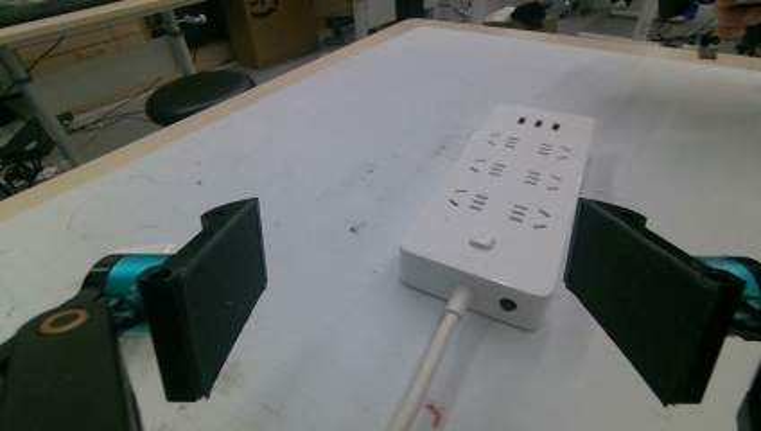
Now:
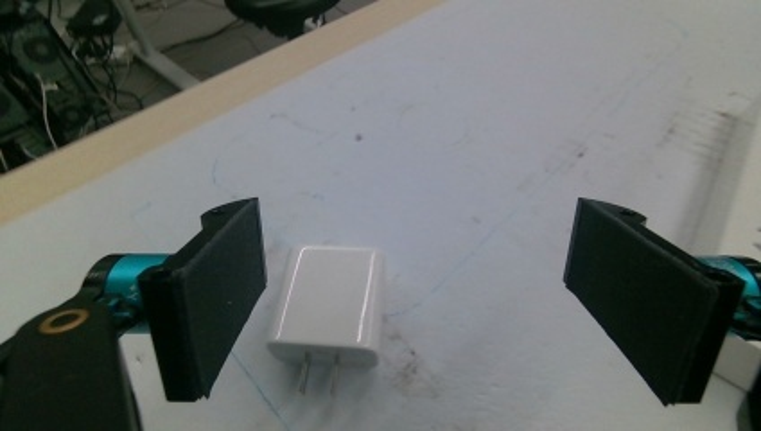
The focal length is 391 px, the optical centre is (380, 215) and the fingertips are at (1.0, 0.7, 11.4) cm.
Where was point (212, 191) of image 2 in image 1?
[65, 235]
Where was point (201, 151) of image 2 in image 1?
[65, 209]
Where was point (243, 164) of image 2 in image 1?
[97, 213]
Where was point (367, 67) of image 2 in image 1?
[220, 135]
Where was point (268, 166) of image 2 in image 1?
[119, 211]
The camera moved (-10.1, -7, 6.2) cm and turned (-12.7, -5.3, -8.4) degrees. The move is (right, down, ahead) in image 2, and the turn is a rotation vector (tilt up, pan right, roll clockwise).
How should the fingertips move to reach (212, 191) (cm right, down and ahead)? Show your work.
Same point in image 1: (65, 235)
Lens distortion: small
With the camera's turn undone = (65, 235) rotated by (12.7, 5.3, 8.4) degrees = (120, 107)
Disparity in x = 120 - 212 = -92 px
Pixels from centre = 120 - 380 = -260 px
Depth = (focal length * move right - pixels from centre * move ahead) / disparity = (391 * (-10.1) - (-260) * 6.2) / (-92) = (-3949.1 - (-1612)) / (-92) = -2337.1 / (-92) = 25.4 cm
Right of the camera = (x - centre x) * depth / focal length = (212 - 380) * 25.4 / 391 = -10.9 cm
Down from the camera = (y - centre y) * depth / focal length = (191 - 215) * 25.4 / 391 = -1.6 cm
From the fingertips = (right, down, depth) - fingertips = (-10.9, -1.6, 25.4) - (1.0, 0.7, 11.4) = (-11.9, -2.3, 14.0) cm
Would closing now pinch that exact spot? no
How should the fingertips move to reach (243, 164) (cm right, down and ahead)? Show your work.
Same point in image 1: (97, 213)
Lens distortion: small
With the camera's turn undone = (97, 213) rotated by (12.7, 5.3, 8.4) degrees = (149, 89)
Disparity in x = 149 - 243 = -94 px
Pixels from centre = 149 - 380 = -231 px
Depth = (focal length * move right - pixels from centre * move ahead) / disparity = (391 * (-10.1) - (-231) * 6.2) / (-94) = (-3949.1 - (-1432.2)) / (-94) = -2516.9 / (-94) = 26.8 cm
Right of the camera = (x - centre x) * depth / focal length = (243 - 380) * 26.8 / 391 = -9.4 cm
Down from the camera = (y - centre y) * depth / focal length = (164 - 215) * 26.8 / 391 = -3.5 cm
From the fingertips = (right, down, depth) - fingertips = (-9.4, -3.5, 26.8) - (1.0, 0.7, 11.4) = (-10.4, -4.2, 15.4) cm
Would closing now pinch that exact spot? no
